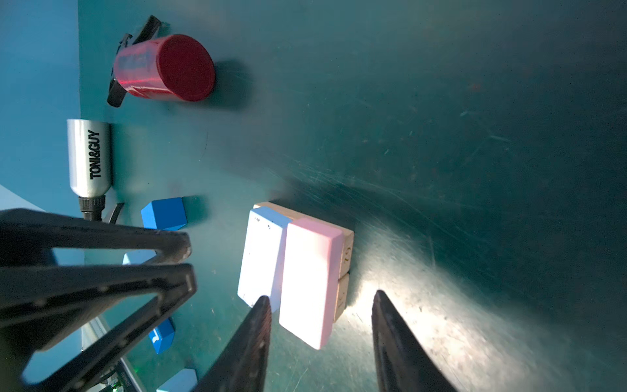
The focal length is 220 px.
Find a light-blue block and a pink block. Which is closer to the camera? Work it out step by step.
Light-blue block: pixel (164, 213), depth ≈ 22.9 cm
Pink block: pixel (314, 242), depth ≈ 11.7 cm
Depths: 11.7 < 22.9
Closer to the camera: pink block
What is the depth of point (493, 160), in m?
0.10
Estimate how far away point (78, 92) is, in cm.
46.1
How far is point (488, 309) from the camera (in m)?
0.10
